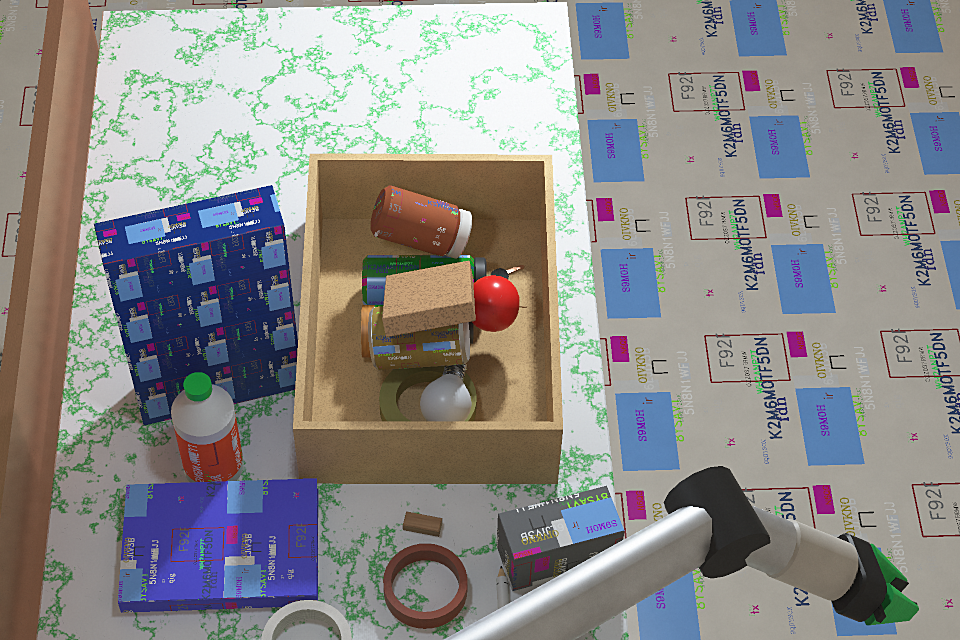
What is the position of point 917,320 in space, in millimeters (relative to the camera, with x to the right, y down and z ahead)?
(794, 1, 3318)

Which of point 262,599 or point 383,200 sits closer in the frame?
point 262,599

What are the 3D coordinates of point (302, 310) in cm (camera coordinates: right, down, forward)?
(-20.6, -1.1, 211.9)

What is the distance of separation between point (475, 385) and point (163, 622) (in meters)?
0.47

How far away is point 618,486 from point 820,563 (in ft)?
4.75

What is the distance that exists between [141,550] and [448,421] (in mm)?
375

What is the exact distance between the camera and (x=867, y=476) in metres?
3.13

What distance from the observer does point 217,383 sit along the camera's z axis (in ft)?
7.02

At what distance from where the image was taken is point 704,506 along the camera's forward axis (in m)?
1.63

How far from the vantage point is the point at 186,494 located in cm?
208.4

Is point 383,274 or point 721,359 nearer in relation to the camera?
point 383,274

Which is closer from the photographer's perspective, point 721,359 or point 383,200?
point 383,200

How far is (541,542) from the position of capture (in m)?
2.00

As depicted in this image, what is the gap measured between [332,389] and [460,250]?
0.23 meters

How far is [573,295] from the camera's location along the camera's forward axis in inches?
90.00

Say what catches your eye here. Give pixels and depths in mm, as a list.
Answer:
- jar (420, 222): 2180 mm

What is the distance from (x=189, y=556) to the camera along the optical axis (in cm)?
203.8

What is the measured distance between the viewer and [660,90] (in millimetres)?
3633
